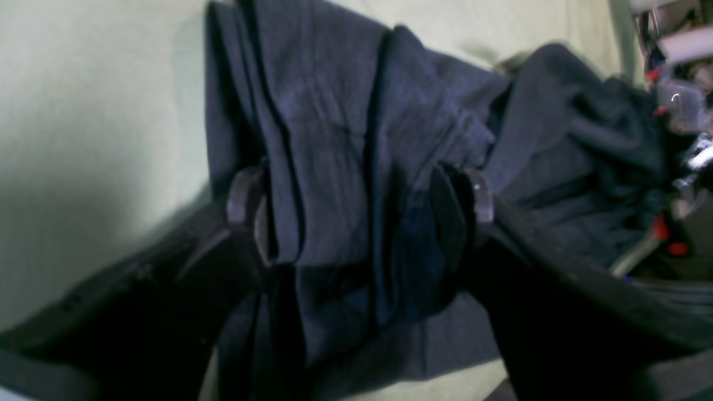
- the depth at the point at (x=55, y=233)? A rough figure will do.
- 8 centimetres.
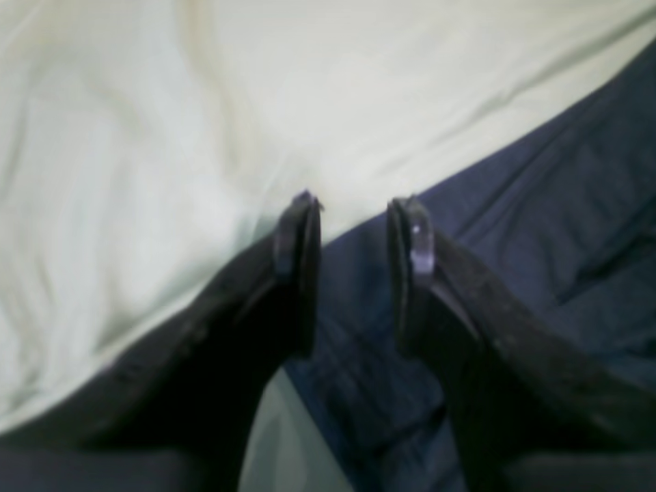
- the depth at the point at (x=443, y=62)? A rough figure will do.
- 22 centimetres.
